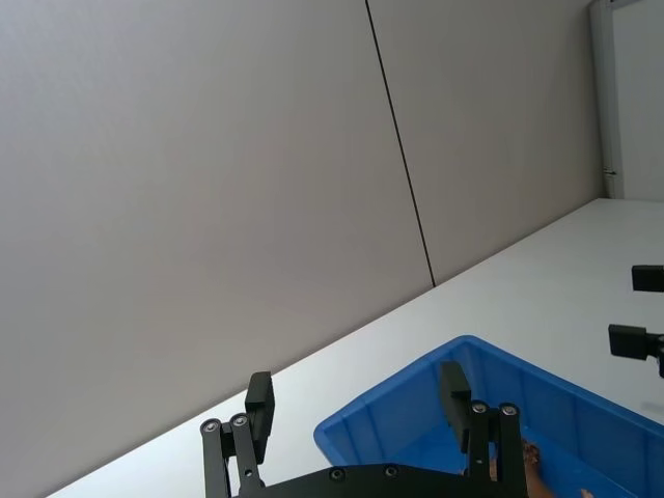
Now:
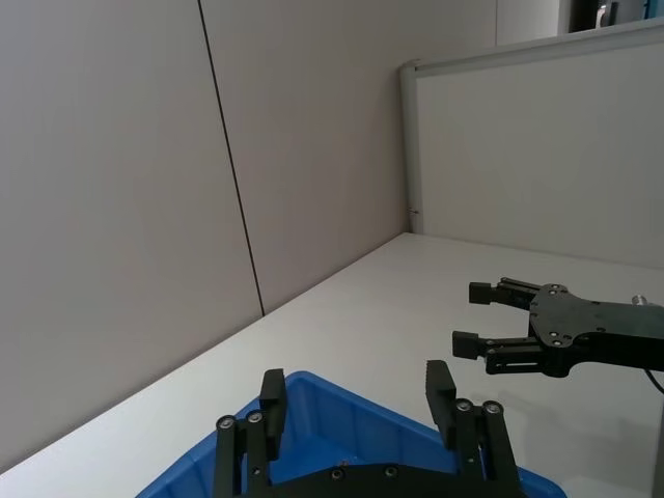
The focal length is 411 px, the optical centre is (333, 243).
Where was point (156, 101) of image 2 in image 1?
[327, 89]
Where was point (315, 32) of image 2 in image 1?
out of view
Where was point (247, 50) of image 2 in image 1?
[408, 24]
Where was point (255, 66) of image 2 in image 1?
[417, 39]
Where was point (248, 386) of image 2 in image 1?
[418, 349]
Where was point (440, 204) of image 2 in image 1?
[648, 161]
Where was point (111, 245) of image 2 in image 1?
[297, 219]
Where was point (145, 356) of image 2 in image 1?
[328, 316]
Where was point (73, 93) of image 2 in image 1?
[263, 94]
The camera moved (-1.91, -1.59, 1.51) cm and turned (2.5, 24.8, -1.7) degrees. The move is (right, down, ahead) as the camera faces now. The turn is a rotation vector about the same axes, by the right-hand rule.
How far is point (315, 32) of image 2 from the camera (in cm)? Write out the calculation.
Match in image 1: out of view, so can't triangulate
Depth: about 64.1 cm
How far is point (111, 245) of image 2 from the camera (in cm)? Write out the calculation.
Match in image 1: (297, 219)
Lens distortion: small
Corrected for the turn = (297, 219) rotated by (-2.5, -24.8, 1.7) degrees = (98, 231)
Shift in y = 231 - 245 = -14 px
Pixels from centre = 231 - 243 = -12 px
Depth = (focal length * move down - pixels from centre * move ahead) / shift = (411 * (-1.59) - (-12) * 1.51) / (-14) = (-653.49 - (-18.12)) / (-14) = -635.37 / (-14) = 45.4 cm
